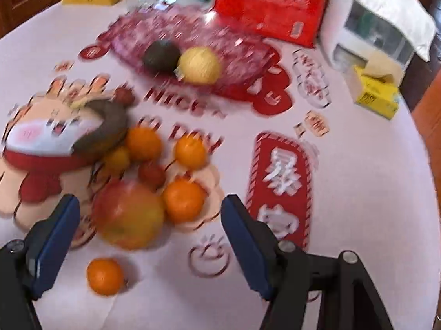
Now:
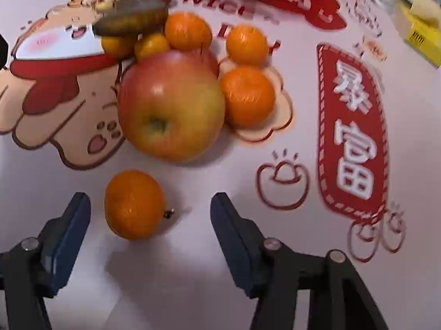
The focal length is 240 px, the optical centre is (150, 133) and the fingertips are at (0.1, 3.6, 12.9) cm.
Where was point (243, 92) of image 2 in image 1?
[178, 202]
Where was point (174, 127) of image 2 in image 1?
[129, 232]
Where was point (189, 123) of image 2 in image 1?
[139, 229]
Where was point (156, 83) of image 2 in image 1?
[118, 206]
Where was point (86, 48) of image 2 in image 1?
[65, 148]
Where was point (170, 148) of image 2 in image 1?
[127, 244]
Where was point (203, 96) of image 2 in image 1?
[149, 213]
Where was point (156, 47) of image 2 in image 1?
[119, 160]
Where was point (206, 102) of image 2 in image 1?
[150, 217]
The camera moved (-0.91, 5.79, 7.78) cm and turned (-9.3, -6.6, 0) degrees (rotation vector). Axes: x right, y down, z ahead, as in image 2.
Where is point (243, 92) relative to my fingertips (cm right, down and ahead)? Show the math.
In image 1: (178, 202)
Lens distortion: too large to triangulate
Depth by eye ≈ 15.2 cm
Right of the camera ≈ 6.3 cm
Down from the camera ≈ -2.8 cm
Offset = (right, down, depth) − fingertips = (6.3, -2.8, 15.2) − (0.1, 3.6, 12.9) = (6.2, -6.4, 2.3) cm
Would closing now pinch that exact spot? no
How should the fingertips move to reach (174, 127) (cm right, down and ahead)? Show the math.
In image 1: (129, 232)
Lens distortion: too large to triangulate
Depth by eye ≈ 12.9 cm
Right of the camera = (x − centre x) × depth / focal length = (174 − 150) × 12.9 / 240 = 1.3 cm
Down from the camera = (y − centre y) × depth / focal length = (127 − 133) × 12.9 / 240 = -0.3 cm
Offset = (right, down, depth) − fingertips = (1.3, -0.3, 12.9) − (0.1, 3.6, 12.9) = (1.2, -3.9, 0.0) cm
Would closing now pinch that exact spot? no
